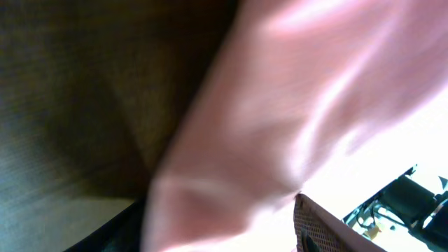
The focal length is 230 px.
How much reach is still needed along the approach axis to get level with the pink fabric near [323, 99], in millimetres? 18 millimetres
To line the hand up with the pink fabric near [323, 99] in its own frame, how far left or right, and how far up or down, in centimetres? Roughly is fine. 4 centimetres to the right, 4 centimetres up
